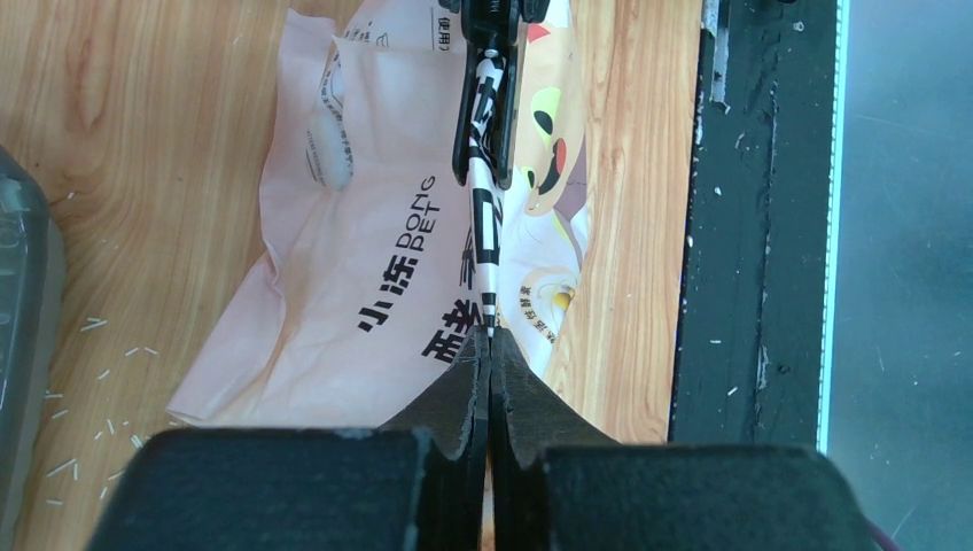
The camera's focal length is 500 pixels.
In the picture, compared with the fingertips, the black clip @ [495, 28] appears higher.
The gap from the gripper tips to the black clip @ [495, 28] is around 88 millimeters.
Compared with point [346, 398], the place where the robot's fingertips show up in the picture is higher.
